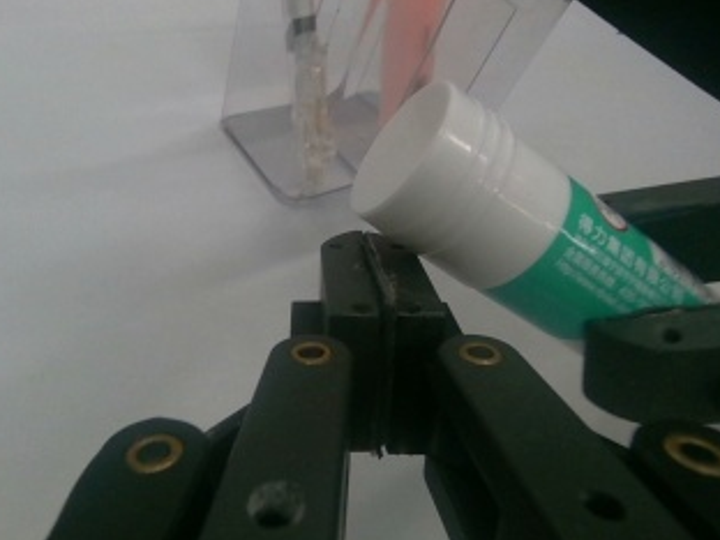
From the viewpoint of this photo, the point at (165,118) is 21.4 centimeters away.
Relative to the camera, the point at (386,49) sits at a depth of 17.0 centimeters.
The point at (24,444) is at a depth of 12.0 centimeters.
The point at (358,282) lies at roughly 8.8 centimeters from the camera.
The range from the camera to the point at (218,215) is 19.0 centimeters.
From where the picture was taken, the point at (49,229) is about 16.0 centimeters away.
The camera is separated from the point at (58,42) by 22.2 centimeters.
